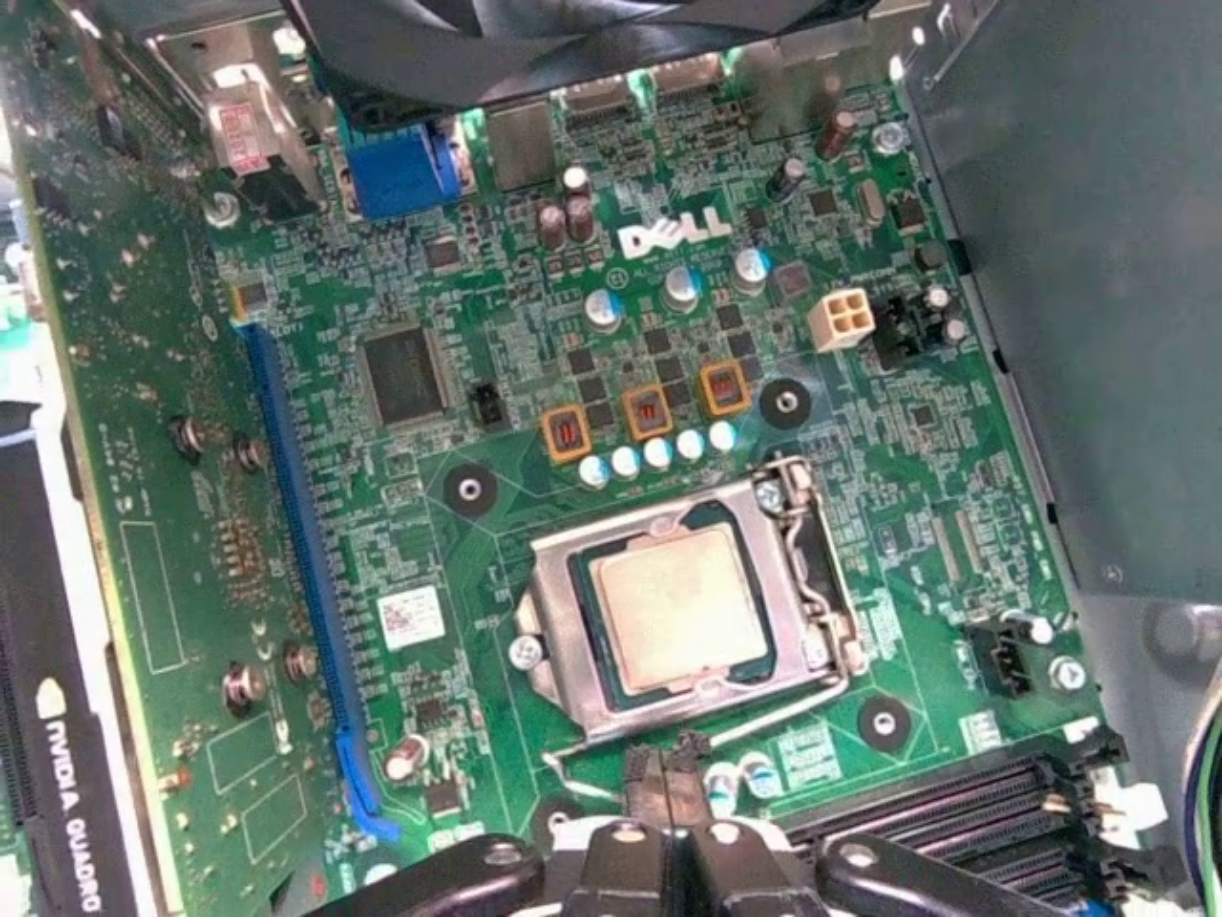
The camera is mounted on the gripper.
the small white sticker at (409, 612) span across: 1.3 cm
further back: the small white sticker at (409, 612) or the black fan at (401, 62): The small white sticker
